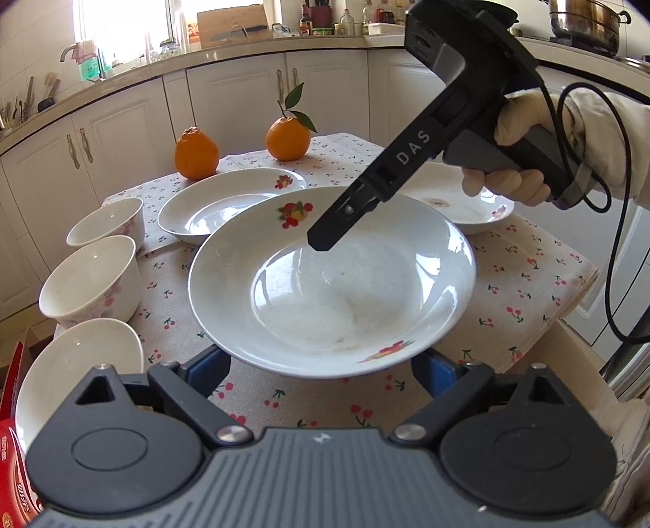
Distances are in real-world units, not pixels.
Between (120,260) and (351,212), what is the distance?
8.98 inches

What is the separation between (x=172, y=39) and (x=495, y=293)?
1.609m

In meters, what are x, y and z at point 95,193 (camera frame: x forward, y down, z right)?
(0.889, -0.304, -0.863)

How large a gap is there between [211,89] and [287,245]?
3.293 ft

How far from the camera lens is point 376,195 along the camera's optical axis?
147 millimetres

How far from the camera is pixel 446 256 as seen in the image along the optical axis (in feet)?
0.588

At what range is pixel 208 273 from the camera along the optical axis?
18.0cm

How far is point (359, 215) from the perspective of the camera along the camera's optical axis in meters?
0.165

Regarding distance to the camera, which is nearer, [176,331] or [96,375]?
[96,375]

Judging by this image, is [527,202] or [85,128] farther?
[85,128]

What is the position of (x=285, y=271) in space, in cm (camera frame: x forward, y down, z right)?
(20.8, -0.1, -2.5)

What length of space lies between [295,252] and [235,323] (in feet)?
0.264

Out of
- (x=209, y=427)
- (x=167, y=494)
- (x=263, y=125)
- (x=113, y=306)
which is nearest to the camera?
(x=167, y=494)

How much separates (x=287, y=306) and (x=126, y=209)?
28.7 cm

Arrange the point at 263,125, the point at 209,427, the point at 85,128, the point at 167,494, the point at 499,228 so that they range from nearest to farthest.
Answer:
the point at 167,494, the point at 209,427, the point at 499,228, the point at 85,128, the point at 263,125

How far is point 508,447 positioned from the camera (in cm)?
4.9

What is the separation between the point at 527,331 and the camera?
0.194 metres

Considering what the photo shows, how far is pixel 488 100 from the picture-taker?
0.136 metres

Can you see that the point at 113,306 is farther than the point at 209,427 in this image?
Yes

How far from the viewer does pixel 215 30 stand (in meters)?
1.045

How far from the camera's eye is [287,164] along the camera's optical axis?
0.507m

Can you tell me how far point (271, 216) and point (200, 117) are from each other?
975mm

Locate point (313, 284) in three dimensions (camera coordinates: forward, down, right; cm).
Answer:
(19.8, 0.7, -0.6)
